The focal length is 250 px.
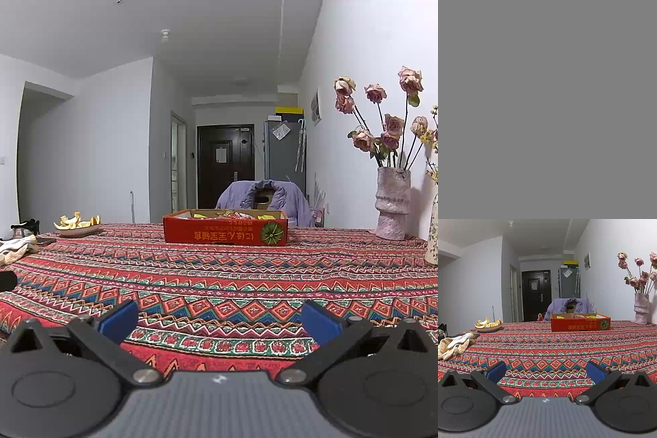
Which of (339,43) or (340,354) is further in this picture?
(339,43)

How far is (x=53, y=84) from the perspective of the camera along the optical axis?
2.609 m

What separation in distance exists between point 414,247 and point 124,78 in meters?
3.654

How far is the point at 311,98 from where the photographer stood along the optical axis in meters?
2.500

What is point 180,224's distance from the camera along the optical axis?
65.8 cm

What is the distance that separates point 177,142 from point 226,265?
164.61 inches

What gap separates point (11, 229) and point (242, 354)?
2.856 meters

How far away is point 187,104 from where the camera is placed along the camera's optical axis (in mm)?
4519

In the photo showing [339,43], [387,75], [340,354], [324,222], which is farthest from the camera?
[324,222]

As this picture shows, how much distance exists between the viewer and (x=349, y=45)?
1.157 m

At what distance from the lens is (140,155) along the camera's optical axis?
10.006 ft

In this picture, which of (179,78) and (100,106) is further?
(179,78)

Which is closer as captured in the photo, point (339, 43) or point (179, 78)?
point (339, 43)

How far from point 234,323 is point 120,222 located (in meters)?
3.256

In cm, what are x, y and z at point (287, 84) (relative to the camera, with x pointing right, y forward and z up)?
(110.3, 357.3, 221.3)

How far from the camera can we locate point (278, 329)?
24.9cm

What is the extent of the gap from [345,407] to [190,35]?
10.731ft

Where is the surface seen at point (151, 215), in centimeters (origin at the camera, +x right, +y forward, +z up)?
(-88.1, 318.6, 5.4)

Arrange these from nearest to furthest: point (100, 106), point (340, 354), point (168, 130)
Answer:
point (340, 354)
point (100, 106)
point (168, 130)

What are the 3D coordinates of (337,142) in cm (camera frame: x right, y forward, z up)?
(90.8, 173.4, 60.8)

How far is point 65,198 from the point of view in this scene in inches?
130.99

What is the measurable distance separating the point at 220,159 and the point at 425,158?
465.8 centimetres

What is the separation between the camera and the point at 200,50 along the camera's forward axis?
2787 mm
